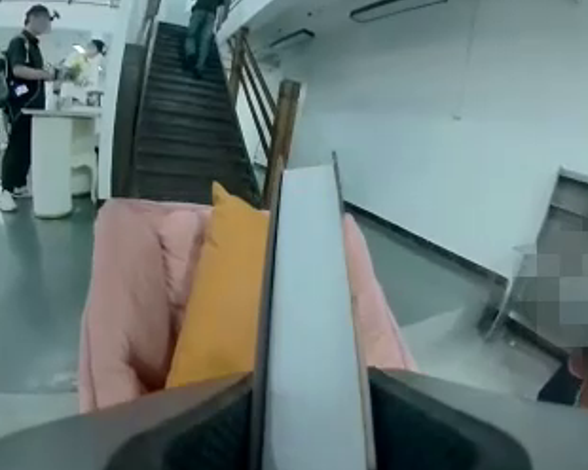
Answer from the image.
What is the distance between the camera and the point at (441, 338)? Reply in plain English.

That's 5.4 ft.

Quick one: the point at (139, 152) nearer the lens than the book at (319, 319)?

No

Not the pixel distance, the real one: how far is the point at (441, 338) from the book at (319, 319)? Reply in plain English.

It comes to 6.3 ft.

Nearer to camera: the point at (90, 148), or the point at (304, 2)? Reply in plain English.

The point at (90, 148), I think.

